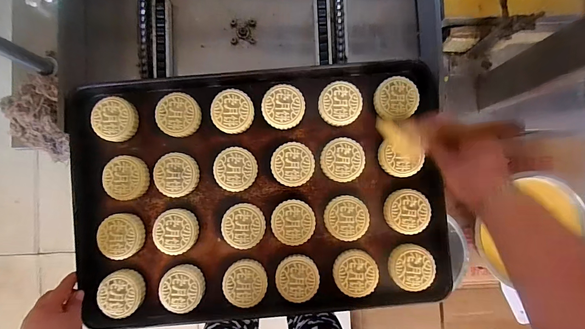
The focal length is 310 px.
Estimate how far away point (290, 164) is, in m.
0.499
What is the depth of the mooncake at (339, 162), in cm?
51.6
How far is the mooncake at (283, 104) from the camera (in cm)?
51.7
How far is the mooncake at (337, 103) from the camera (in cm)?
51.8
